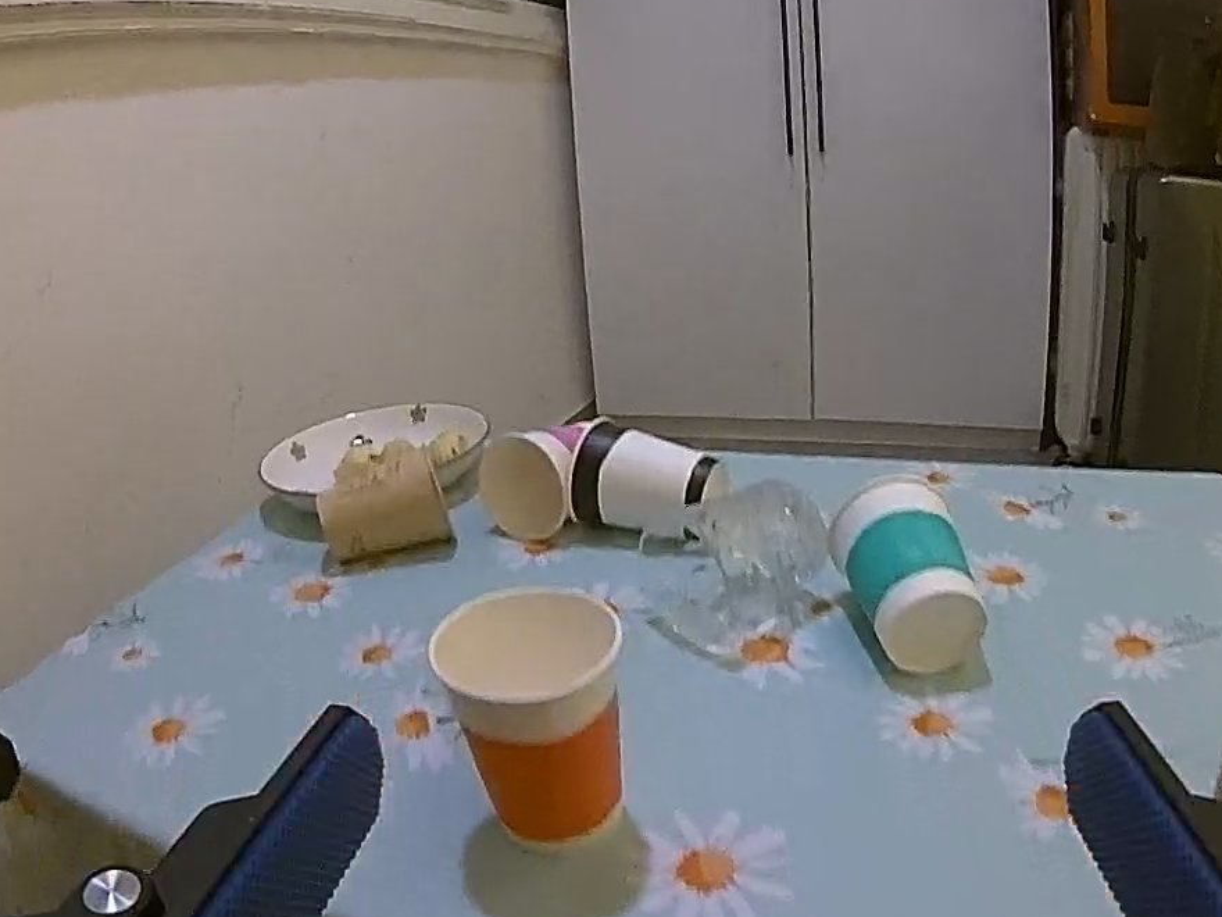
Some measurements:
1. Where would you grab the suitcase at (1217, 282), its left or right side, to pull it in toward the middle of the image?
left
2. To push the suitcase at (1217, 282) aside, should the gripper travel along the right or left part of the frame?
right
